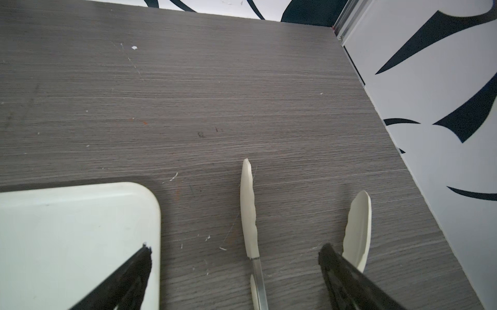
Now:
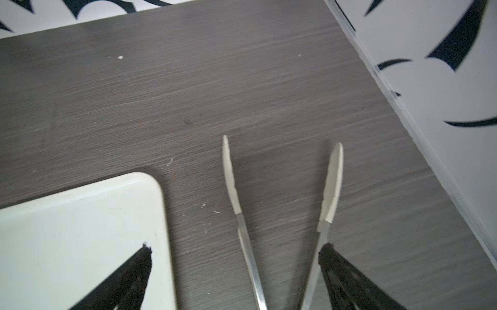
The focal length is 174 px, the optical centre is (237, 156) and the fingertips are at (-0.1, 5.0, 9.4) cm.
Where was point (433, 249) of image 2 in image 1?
out of view
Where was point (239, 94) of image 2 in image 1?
[260, 117]
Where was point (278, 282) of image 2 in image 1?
out of view
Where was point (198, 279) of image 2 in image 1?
out of view
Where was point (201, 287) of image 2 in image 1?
out of view
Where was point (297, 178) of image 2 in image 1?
[315, 221]
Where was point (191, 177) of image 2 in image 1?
[197, 200]
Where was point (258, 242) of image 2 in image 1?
[271, 296]
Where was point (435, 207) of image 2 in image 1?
[450, 276]
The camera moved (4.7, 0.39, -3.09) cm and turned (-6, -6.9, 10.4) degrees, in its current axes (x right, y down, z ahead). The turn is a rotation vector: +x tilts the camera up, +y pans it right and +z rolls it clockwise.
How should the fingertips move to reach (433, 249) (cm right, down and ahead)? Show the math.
In image 1: out of view, so can't triangulate
Estimated depth ≈ 19.3 cm
Right of the camera ≈ 21.9 cm
Down from the camera ≈ 9.6 cm
Offset = (right, down, depth) − fingertips = (21.9, 9.6, 19.3) − (-0.1, 5.0, 9.4) = (22.0, 4.6, 9.9) cm
Would closing now pinch that exact spot? no
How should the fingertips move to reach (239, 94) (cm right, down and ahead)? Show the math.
In image 1: (260, 117)
Lens distortion: small
Corrected for the turn = (260, 117) rotated by (6, 6.9, -10.4) degrees = (273, 91)
Parallax in x = 273 − 239 = 34 px
Pixels from centre = 273 − 237 = 36 px
Depth = (focal length × move right − pixels from centre × move ahead) / parallax = (174 × 4.7 − 36 × (-3.09)) / 34 = (817.8 − (-111.24)) / 34 = 929.04 / 34 = 27.3 cm
Right of the camera ≈ 0.2 cm
Down from the camera ≈ -9.2 cm
Offset = (right, down, depth) − fingertips = (0.2, -9.2, 27.3) − (-0.1, 5.0, 9.4) = (0.3, -14.2, 17.9) cm
Would closing now pinch that exact spot? no
